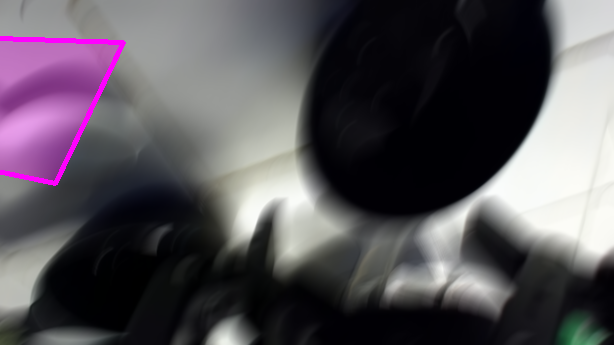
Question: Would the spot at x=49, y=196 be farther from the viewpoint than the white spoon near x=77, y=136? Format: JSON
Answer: {"estimate": true}

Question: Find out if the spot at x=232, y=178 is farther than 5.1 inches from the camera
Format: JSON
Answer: {"estimate": true}

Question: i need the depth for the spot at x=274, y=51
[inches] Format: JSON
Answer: {"estimate_in": 5.8}

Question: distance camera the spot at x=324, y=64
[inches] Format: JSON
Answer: {"estimate_in": 6.0}

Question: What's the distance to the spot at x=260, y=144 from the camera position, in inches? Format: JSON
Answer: {"estimate_in": 6.9}

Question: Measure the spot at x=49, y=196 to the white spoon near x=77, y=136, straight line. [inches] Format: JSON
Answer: {"estimate_in": 1.8}

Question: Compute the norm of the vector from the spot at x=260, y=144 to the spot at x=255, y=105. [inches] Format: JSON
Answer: {"estimate_in": 0.8}

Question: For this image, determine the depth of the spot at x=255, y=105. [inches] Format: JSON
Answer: {"estimate_in": 6.4}

